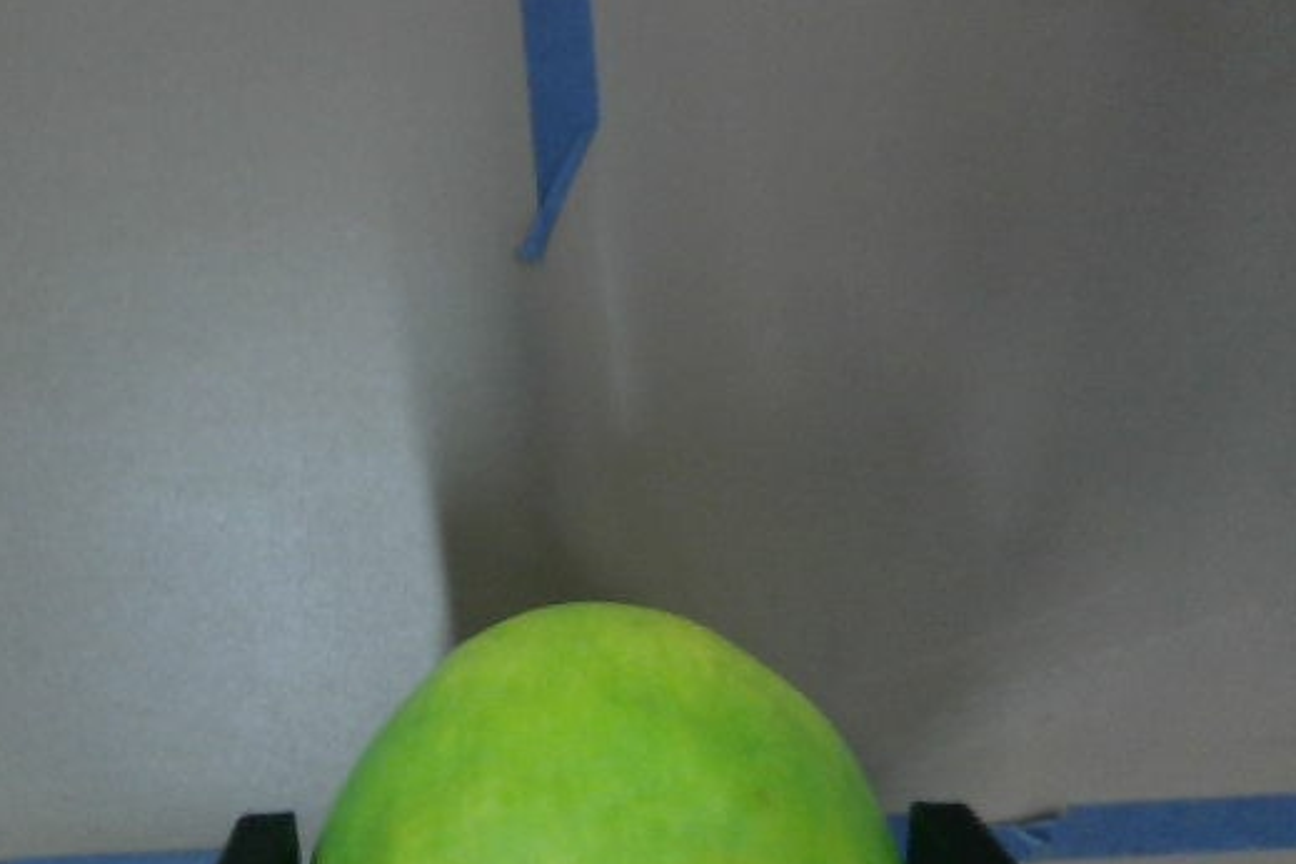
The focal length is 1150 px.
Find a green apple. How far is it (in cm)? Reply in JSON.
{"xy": [603, 830], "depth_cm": 13.3}
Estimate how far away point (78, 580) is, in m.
0.194
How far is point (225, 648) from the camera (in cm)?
19.5
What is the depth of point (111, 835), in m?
0.205
